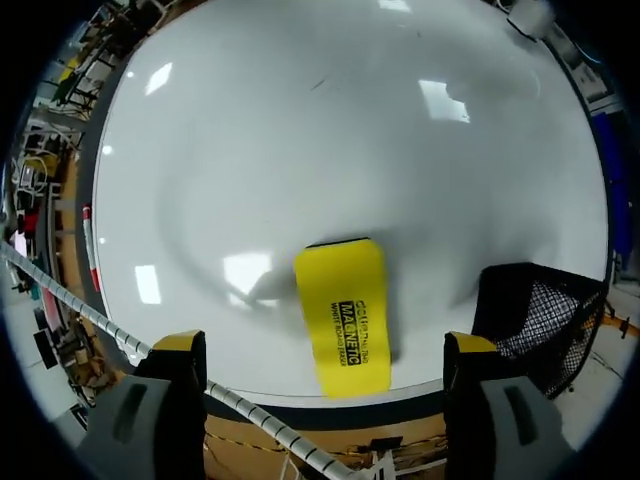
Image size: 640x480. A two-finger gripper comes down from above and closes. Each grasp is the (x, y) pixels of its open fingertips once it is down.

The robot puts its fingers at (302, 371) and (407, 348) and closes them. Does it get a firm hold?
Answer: Yes

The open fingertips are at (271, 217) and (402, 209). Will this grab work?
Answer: No

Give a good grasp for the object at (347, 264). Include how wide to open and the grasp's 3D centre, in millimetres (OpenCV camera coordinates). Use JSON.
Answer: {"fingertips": [[297, 328], [398, 314]], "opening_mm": 71, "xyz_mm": [15, 53, 136]}

